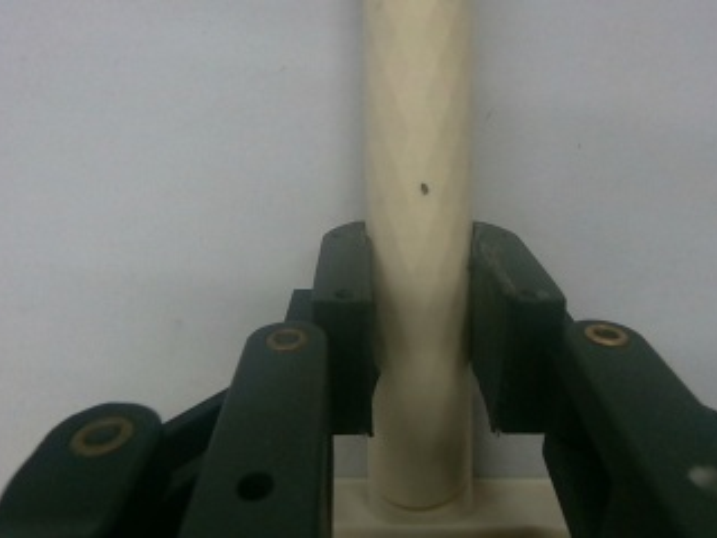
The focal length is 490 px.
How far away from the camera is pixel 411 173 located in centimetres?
8.7

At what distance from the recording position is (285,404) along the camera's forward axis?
0.192 feet

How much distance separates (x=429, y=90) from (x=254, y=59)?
0.184 ft

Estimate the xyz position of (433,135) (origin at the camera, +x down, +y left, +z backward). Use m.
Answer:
(-0.024, -0.013, -0.086)

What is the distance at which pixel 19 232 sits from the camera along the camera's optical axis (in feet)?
0.402

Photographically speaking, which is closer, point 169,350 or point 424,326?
point 424,326

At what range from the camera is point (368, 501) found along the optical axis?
0.092m

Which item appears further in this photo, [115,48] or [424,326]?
[115,48]

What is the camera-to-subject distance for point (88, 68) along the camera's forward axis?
0.126 metres

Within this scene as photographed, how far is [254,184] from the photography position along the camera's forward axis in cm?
11.8

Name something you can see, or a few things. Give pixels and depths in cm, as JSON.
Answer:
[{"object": "brush handle", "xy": [415, 225], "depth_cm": 8.6}]

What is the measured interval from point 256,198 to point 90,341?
52mm

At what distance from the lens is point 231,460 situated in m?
0.051

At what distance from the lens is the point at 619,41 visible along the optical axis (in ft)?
0.371

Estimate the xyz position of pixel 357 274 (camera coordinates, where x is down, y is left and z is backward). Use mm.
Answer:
(1, 0, -81)

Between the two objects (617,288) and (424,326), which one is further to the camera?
(617,288)

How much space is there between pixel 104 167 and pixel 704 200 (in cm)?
14.3

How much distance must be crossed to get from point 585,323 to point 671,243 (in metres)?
0.053
